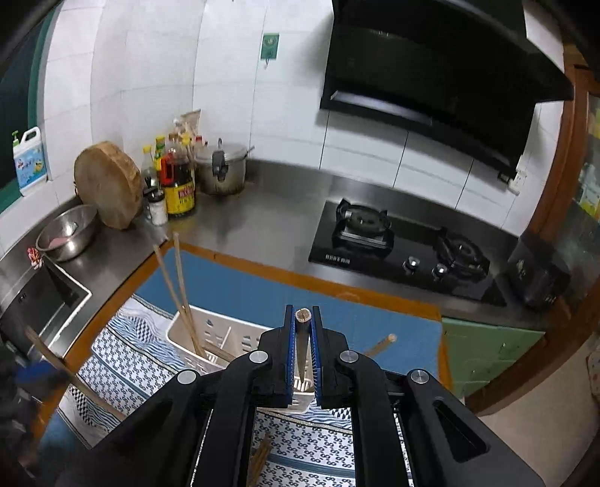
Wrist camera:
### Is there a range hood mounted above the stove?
Yes, there is.

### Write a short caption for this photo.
Robot gripper working in a tiled kitchen

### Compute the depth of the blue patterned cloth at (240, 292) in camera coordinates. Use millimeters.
476 mm.

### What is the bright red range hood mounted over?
The hood is black, and it's over the stove.

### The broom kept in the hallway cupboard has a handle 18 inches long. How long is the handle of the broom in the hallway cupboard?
The broom's handle is 18 inches long.

